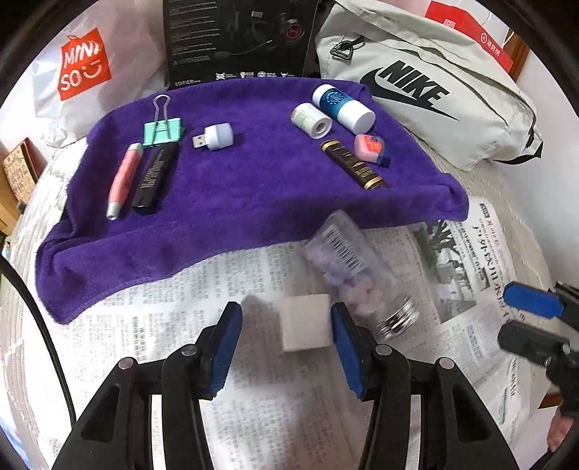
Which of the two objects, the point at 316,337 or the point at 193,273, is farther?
the point at 193,273

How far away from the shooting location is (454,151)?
227mm

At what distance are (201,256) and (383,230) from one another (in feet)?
0.457

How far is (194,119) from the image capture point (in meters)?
0.207

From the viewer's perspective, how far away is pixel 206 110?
21.3 centimetres

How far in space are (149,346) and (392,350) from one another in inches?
5.32

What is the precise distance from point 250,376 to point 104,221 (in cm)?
16.4

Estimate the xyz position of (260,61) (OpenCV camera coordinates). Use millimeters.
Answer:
(-38, -282, 238)

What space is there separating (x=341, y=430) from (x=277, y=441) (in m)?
0.039

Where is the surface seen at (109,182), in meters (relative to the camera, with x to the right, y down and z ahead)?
(-0.169, -0.066, 0.155)

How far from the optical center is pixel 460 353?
4.92 inches

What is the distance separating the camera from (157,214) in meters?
0.148

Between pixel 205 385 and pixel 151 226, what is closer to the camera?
pixel 205 385

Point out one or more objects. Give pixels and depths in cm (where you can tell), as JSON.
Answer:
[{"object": "purple towel", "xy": [253, 203]}, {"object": "clear candy bottle", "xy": [356, 275]}, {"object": "USB light", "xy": [215, 137], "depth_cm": 16.8}, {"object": "brown tube", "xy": [355, 165], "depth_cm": 18.0}, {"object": "white cube-shaped plug adapter", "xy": [307, 323], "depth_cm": 10.7}, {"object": "blue-and-white bottle", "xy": [344, 107], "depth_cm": 20.1}]

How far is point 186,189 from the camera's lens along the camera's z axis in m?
0.160

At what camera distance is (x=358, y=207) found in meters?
0.137

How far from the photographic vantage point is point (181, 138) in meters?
0.188
